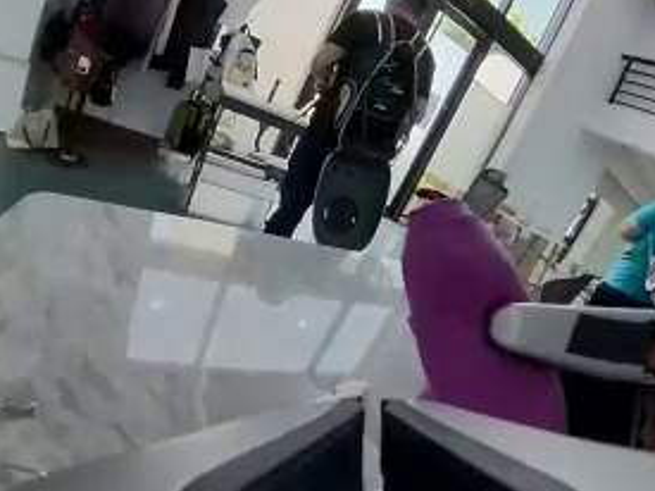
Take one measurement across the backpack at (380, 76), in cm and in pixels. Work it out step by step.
Physical size ≈ 53.4 cm
Opposite edges: (367, 148), (392, 19)
Size in pixels = √((392 - 367)² + (148 - 19)²) = 131 px
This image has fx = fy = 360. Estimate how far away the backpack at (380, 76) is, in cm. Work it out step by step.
Distance = focal length · physical size / size in pixels = 360 · 53.4 / 131 = 146.7 cm
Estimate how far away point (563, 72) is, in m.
4.131
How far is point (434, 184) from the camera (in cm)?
440.2
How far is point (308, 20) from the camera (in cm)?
303.2
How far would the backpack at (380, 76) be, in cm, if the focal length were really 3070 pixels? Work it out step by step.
Distance = focal length · physical size / size in pixels = 3070 · 53.4 / 131 = 1251.4 cm
